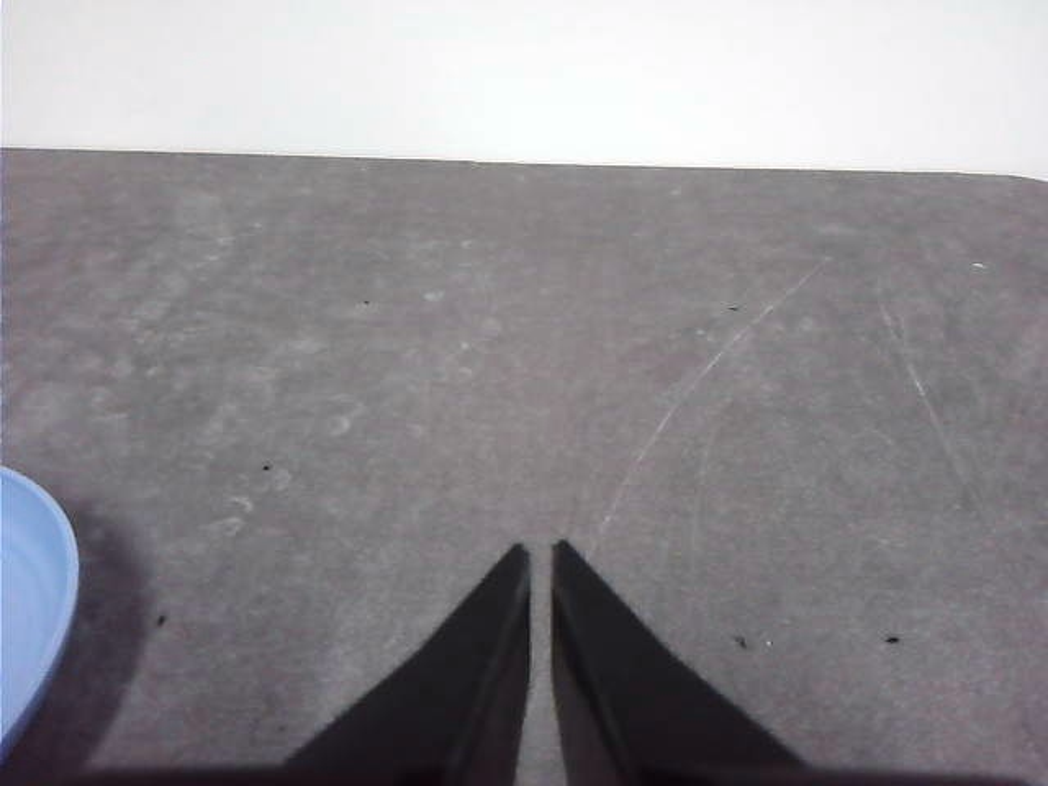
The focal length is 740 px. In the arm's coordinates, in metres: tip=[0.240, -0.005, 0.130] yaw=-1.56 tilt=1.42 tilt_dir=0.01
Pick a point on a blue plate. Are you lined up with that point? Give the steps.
Blue plate: at (33, 598)
Spot straight below the gripper: below the picture
Error right in the picture ≈ -0.169 m
Error up in the picture ≈ 0.087 m
Picture right, in the arm's axes = (cos(yaw), sin(yaw)) = (cos(-1.56), sin(-1.56)) = (0.011, -1.000)
Picture up, in the arm's axes = (-sin(yaw), cos(yaw)) = (1.000, 0.011)
Move = error right × picture right + error up × picture up = -0.169 × (0.011, -1.000) + 0.087 × (1.000, 0.011) = (0.085, 0.170) m
Goal = tip + move = (0.240, -0.005) + (0.085, 0.170) = (0.325, 0.165) m
Distance to move = √(0.085² + 0.170²) = 0.190 m
Lined up (within 0.02 m)? 0.190 ≥ 0.02, so no
